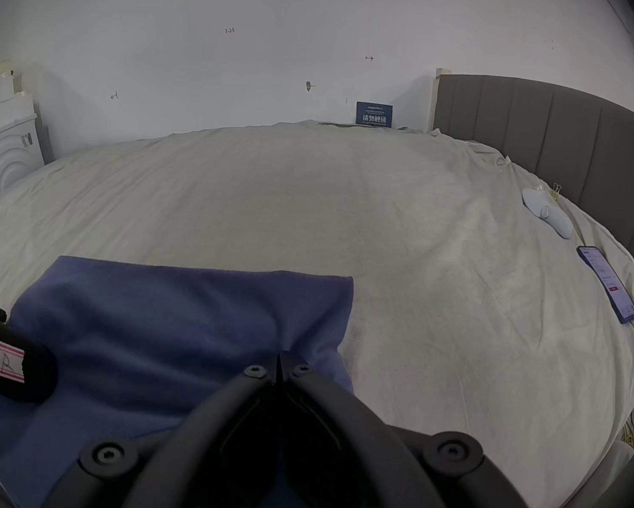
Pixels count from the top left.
1. Compare the depth of the point at (302, 375) and the point at (145, 57); which is closer to the camera? Format: JSON
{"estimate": "point at (302, 375)"}
2. how far is the point at (245, 165) from the point at (145, 57) in real life
Answer in mm. Format: JSON
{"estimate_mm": 1044}
3. how far away is the point at (152, 376) from the point at (302, 375)
Answer in mm. Format: JSON
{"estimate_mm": 99}
4. Tell me how far into the scene the point at (203, 118) sits, measured from the camera. Answer in mm. Format: JSON
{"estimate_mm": 912}
5. How much distance separates the camera from the point at (472, 114) in mm? Format: JSON
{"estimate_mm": 662}
6. does the point at (99, 322) sit closer to the lens than the point at (245, 165) does
Format: JSON
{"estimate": true}
7. Measure how far the point at (99, 322) and the point at (203, 118) are from each other. Answer in mm. Format: JSON
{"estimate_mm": 1109}
8. Looking at this photo, what's the depth of the point at (152, 376) in mm? Format: JSON
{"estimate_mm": 109}
